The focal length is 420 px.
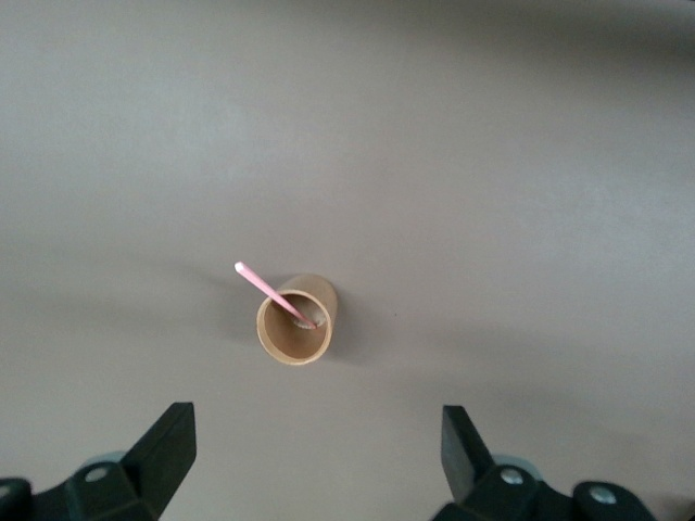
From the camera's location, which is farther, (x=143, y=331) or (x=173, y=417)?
(x=143, y=331)

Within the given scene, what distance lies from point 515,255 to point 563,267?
6.6 cm

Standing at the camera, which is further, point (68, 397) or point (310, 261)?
point (68, 397)

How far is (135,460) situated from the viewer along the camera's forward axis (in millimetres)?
149

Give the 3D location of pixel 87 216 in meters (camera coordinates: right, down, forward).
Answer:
(-0.355, -0.062, 0.564)

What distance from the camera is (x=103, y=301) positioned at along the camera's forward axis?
1.907 ft

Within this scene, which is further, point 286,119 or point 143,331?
point 143,331

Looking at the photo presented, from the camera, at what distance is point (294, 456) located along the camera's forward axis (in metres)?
0.609

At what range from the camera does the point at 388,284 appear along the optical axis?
0.567 m

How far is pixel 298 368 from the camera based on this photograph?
0.588 m

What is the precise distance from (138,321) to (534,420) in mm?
574

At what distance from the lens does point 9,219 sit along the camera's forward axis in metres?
0.568

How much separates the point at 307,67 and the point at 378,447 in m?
0.527

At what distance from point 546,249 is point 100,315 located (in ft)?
2.025

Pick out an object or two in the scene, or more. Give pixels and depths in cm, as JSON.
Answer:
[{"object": "chopstick", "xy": [274, 294], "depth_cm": 44.3}]

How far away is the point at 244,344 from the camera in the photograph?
58.5 cm

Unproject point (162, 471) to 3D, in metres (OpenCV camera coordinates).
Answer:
(-0.073, 0.081, 0.161)

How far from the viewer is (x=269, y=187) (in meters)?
0.551
